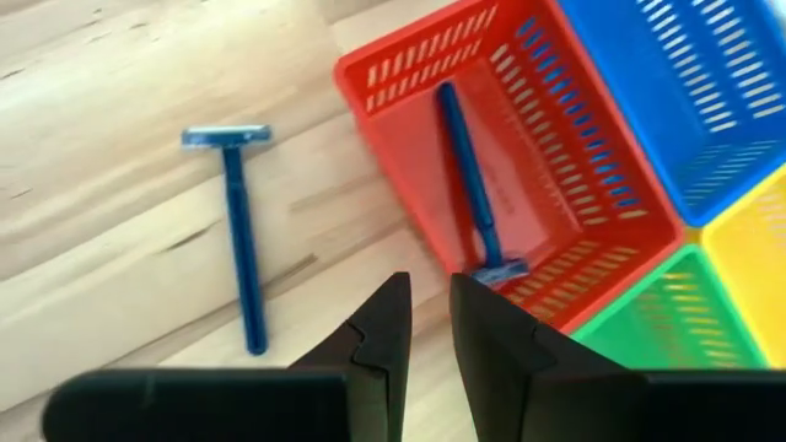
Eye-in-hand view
- Taking min over x of the image's centre point and the red tray at pixel (516,161), which would be picked, the object or the centre?
- The centre
- To retreat from the green tray at pixel (663,312), should a gripper at the image's centre head right or left in the picture?
- Left
